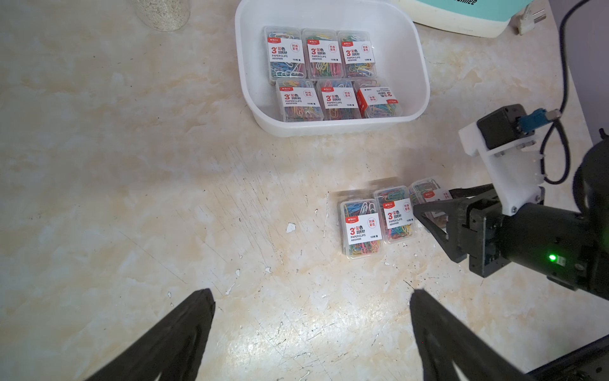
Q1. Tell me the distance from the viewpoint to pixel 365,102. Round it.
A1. About 29 centimetres.

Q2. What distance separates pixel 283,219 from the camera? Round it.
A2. 28 centimetres, roughly.

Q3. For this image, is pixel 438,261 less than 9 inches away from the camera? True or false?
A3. False

